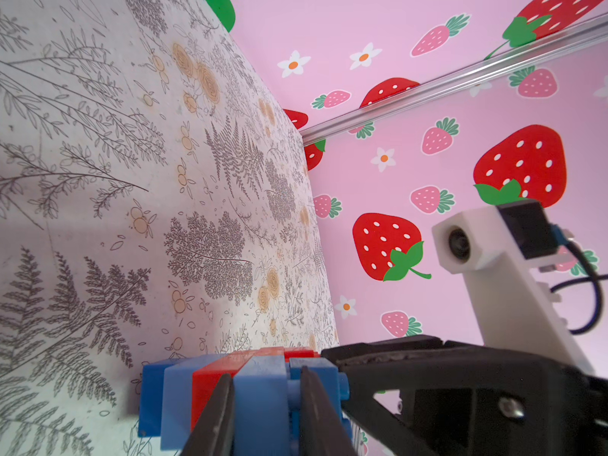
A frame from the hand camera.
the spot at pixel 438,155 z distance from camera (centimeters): 72.0
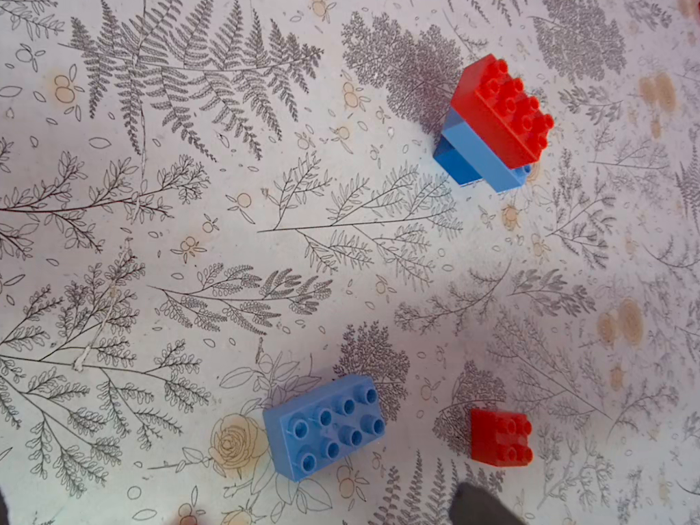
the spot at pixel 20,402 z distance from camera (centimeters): 17.3
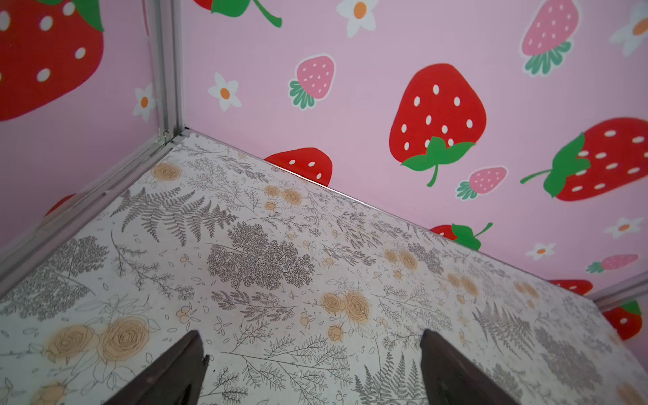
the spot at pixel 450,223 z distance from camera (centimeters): 55.7
